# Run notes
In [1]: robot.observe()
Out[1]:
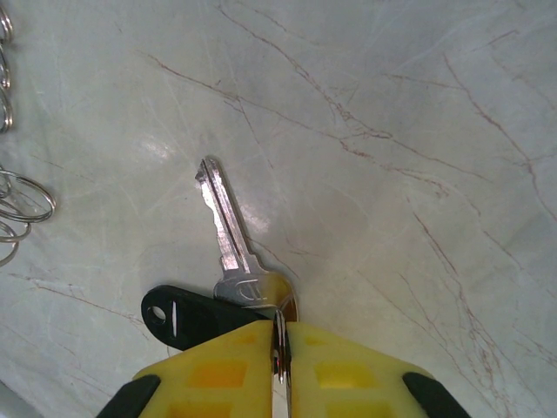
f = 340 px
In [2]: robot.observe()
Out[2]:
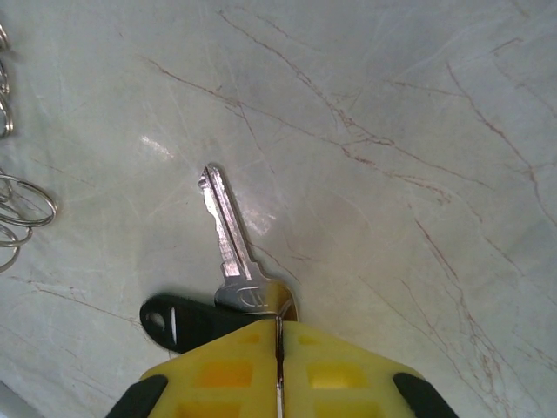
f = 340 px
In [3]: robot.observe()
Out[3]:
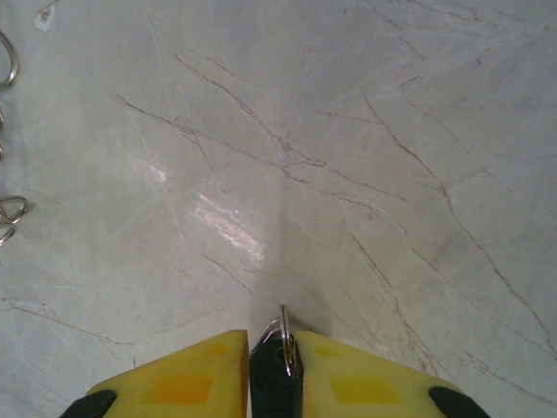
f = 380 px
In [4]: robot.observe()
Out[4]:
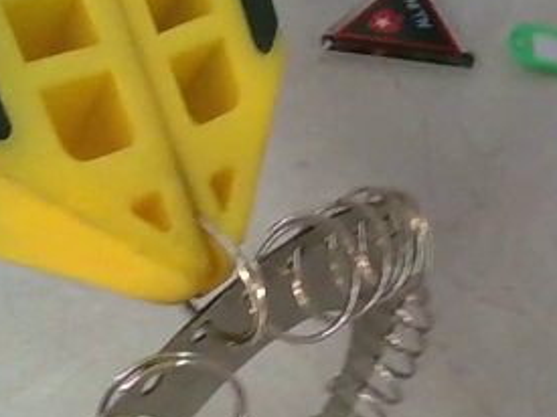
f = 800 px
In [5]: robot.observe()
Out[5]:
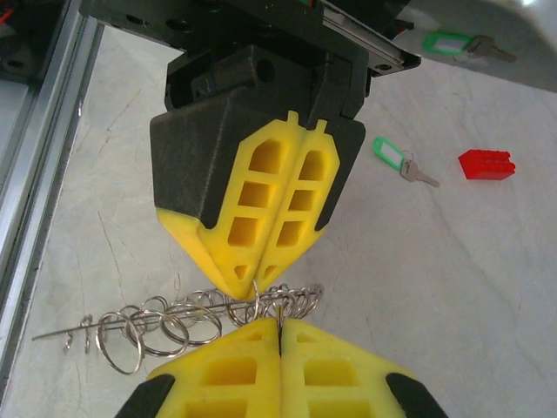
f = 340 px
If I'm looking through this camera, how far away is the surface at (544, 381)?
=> approx. 0.333 m
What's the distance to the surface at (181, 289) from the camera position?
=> approx. 0.253 m
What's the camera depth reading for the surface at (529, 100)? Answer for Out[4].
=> approx. 0.353 m
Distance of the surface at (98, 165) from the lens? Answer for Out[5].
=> approx. 0.269 m
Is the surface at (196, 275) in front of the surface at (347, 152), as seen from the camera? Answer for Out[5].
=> no
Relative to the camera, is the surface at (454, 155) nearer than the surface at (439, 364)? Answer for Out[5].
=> no
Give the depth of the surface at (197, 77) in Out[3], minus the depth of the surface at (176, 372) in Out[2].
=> 0.033 m
